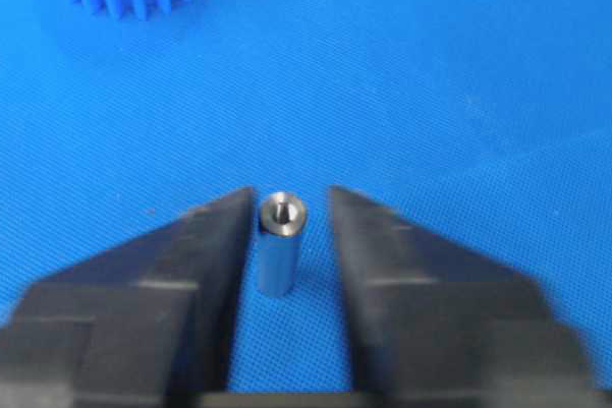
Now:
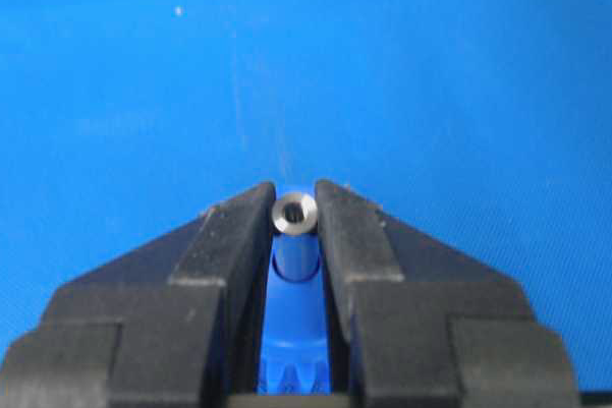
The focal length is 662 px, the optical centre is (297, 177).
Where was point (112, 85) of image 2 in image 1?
out of view
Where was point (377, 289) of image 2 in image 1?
on the gripper
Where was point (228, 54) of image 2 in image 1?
out of view
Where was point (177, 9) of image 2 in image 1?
out of view
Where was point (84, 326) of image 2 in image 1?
on the gripper
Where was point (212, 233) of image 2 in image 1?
on the gripper
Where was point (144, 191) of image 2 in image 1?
out of view
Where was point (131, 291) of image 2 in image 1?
on the gripper
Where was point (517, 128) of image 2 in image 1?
out of view
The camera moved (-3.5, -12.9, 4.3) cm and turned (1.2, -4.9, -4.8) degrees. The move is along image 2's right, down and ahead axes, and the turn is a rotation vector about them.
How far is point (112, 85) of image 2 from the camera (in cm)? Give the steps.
Match in image 1: out of view, so can't triangulate
Depth by eye ≈ 26.7 cm
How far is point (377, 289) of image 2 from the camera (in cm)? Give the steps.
Match in image 1: it moves with the camera, so can't triangulate
Depth by eye ≈ 8.4 cm
